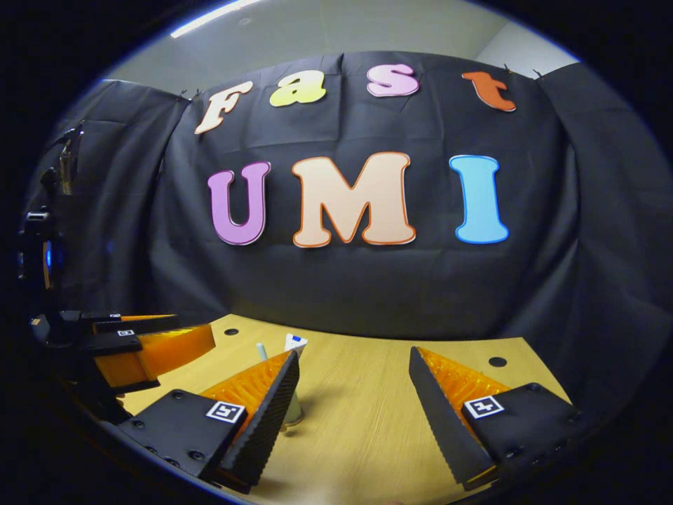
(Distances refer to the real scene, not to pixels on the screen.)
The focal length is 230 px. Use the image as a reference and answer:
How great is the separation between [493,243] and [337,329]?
560mm

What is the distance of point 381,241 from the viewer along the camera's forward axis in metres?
0.605

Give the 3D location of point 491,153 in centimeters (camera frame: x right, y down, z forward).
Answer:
(48.5, -36.7, 52.5)

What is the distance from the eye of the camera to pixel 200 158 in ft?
2.170

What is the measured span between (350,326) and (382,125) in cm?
74.7

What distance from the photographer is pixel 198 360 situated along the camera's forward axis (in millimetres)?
444

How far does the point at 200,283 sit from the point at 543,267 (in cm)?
120.6

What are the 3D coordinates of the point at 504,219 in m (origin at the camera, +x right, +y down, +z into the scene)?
(0.481, -0.115, 0.508)

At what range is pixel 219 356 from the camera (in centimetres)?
47.3

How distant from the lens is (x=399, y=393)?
346 mm

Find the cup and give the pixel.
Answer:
(292,410)

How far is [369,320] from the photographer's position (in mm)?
641

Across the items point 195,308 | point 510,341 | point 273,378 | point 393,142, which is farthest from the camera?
point 195,308

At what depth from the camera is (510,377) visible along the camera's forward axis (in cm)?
30.5

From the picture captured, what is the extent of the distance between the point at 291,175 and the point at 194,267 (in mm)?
538

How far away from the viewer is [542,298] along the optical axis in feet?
1.474

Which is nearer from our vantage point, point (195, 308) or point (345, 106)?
point (345, 106)

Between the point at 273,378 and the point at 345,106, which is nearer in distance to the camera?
the point at 273,378
